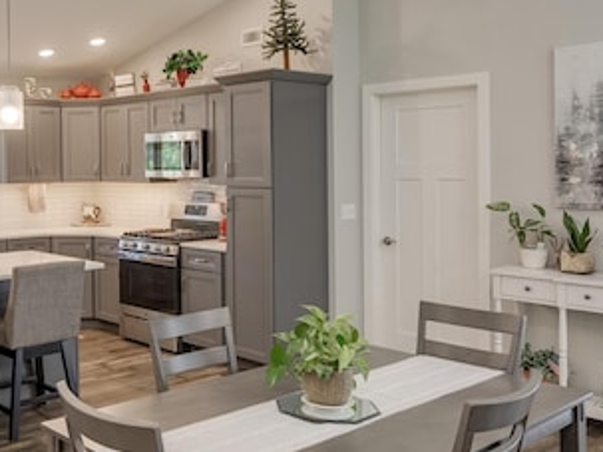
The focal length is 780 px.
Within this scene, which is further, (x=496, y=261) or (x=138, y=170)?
(x=138, y=170)

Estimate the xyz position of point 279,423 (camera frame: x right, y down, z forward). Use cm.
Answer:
(-6, 55, 220)

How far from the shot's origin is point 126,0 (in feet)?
19.6

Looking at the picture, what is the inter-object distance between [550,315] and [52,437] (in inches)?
148

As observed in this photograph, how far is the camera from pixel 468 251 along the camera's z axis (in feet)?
17.9

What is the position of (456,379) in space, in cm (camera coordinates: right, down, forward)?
(51, 51, 271)

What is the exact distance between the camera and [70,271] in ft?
13.7

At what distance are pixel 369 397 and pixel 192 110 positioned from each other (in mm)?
4187

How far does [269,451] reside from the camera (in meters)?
1.98

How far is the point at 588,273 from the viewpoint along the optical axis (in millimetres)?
4744

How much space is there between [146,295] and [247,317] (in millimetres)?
1159

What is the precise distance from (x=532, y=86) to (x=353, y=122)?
4.25ft

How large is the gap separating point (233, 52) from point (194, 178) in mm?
1086

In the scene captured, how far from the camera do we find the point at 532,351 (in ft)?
16.7

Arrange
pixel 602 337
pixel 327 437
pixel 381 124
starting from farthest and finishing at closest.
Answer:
1. pixel 381 124
2. pixel 602 337
3. pixel 327 437

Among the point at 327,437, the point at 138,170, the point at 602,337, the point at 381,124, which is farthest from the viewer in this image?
the point at 138,170

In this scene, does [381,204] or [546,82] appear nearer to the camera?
[546,82]

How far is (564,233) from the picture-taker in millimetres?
4973

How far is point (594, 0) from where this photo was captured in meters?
4.77

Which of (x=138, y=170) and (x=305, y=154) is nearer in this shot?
(x=305, y=154)

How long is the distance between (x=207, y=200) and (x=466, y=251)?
2.35 m

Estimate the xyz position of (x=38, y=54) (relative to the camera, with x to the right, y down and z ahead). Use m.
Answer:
(-2.38, -1.56, 6.87)

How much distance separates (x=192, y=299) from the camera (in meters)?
6.11
